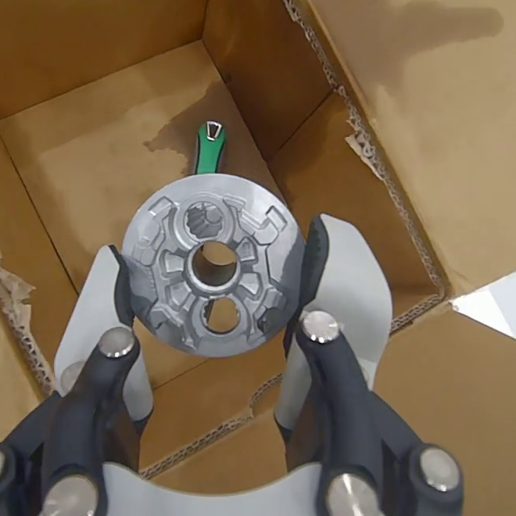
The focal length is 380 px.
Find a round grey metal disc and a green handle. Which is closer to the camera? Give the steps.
Round grey metal disc: at (232, 211), depth ≈ 11.7 cm
Green handle: at (212, 136), depth ≈ 35.3 cm
Depths: 11.7 < 35.3
Answer: round grey metal disc
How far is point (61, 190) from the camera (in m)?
0.343
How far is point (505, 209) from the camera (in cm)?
21.9
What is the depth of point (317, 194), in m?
0.310
